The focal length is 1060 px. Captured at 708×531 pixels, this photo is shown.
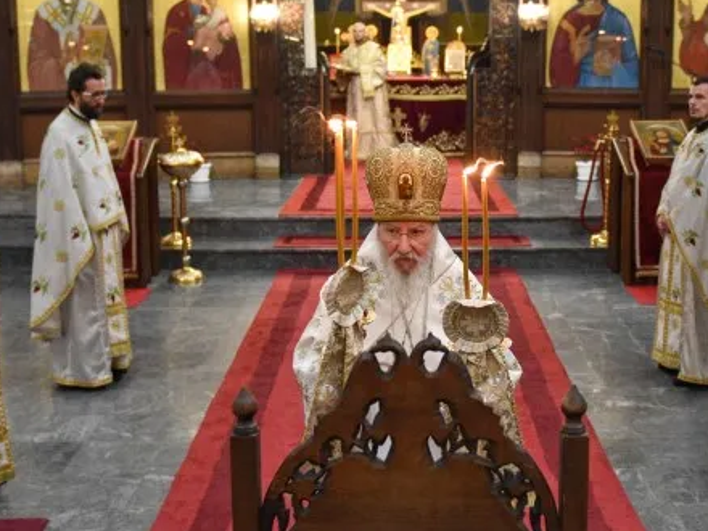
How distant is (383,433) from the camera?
8.75ft

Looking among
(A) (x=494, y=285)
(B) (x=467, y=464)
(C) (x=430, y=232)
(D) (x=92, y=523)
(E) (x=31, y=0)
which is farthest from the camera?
(E) (x=31, y=0)

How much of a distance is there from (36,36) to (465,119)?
647 centimetres

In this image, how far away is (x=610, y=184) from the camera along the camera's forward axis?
11.7 m

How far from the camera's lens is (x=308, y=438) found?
277 centimetres

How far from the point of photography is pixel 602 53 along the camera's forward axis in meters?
15.8

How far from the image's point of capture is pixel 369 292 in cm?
371

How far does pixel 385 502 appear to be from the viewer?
2681 mm

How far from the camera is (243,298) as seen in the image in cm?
1067

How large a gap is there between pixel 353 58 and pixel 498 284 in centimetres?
606

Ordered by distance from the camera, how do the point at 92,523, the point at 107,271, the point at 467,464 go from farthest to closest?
the point at 107,271, the point at 92,523, the point at 467,464

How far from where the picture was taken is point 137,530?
18.2 ft

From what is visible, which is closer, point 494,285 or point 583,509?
point 583,509

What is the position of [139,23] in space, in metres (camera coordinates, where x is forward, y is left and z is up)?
(15.73, 3.14, 3.57)

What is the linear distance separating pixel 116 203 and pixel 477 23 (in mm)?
11707

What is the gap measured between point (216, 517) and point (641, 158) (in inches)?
260

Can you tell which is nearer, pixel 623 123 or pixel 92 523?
pixel 92 523

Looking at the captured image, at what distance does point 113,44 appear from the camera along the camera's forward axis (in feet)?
51.8

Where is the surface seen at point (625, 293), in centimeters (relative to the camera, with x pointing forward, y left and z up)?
(1059, -276, -29)

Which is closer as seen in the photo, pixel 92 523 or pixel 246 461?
pixel 246 461

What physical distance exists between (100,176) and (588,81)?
32.6ft

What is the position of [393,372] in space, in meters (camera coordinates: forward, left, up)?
(2.64, -0.10, -0.27)

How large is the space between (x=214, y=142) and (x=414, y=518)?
14.1 metres
